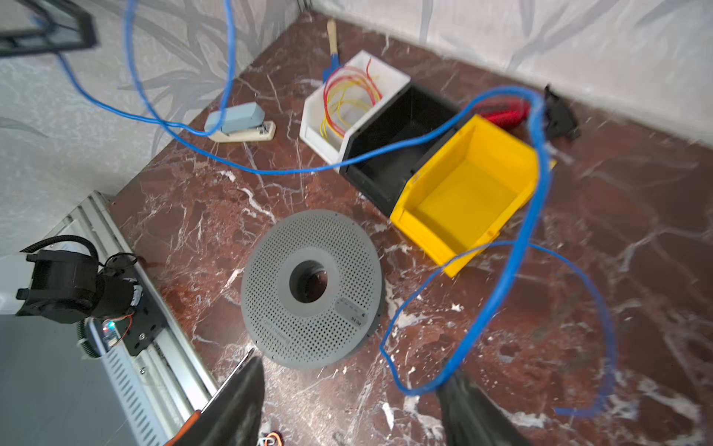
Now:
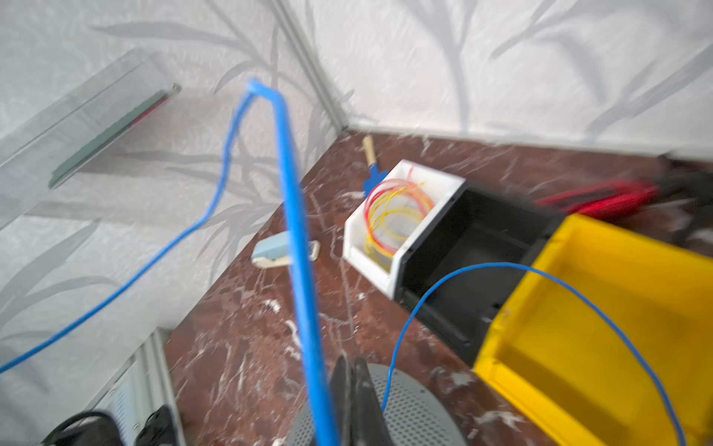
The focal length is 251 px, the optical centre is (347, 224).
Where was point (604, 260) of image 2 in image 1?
[486, 153]
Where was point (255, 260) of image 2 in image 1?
[208, 132]
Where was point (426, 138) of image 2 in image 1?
[387, 38]
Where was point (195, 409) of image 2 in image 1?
[155, 254]
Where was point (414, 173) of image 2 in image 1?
[371, 65]
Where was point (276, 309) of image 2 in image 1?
[232, 179]
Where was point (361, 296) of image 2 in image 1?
[312, 171]
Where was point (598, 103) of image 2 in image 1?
[524, 34]
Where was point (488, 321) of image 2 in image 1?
[404, 181]
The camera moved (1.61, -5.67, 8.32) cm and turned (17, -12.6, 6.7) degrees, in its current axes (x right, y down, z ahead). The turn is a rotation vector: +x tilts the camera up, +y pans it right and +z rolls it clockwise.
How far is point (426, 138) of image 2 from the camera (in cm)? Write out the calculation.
In image 1: (387, 38)
Lens distortion: small, but non-square pixels can throw off triangulation
Estimated depth ≈ 56.5 cm
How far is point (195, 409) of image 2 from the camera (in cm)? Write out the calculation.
In image 1: (155, 254)
Lens distortion: small, but non-square pixels can throw off triangulation
Estimated depth ≈ 43.9 cm
